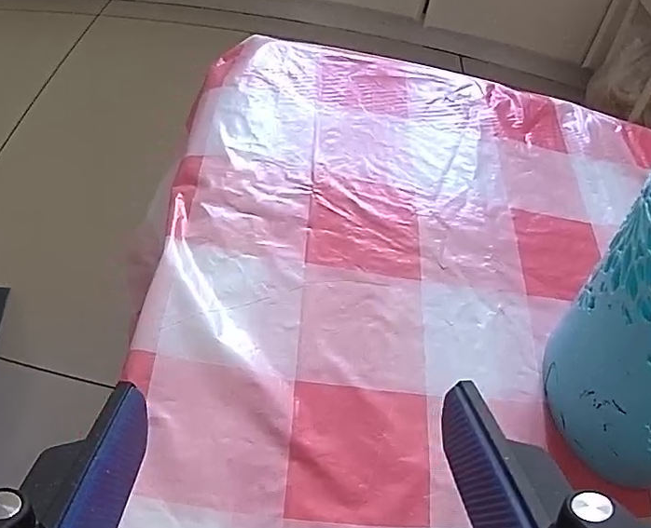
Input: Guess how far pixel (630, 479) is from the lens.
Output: 20.9 centimetres
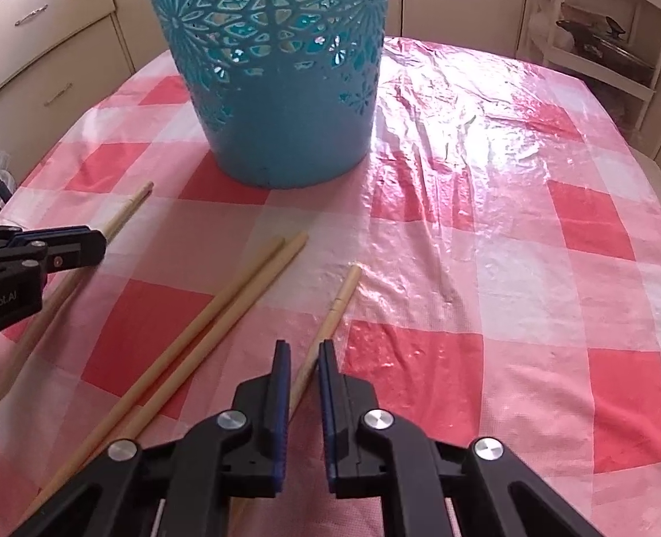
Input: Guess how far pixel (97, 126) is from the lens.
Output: 24.7 centimetres
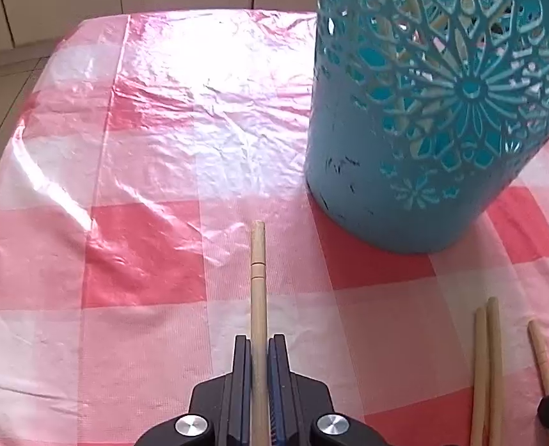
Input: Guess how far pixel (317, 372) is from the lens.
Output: 14.7 centimetres
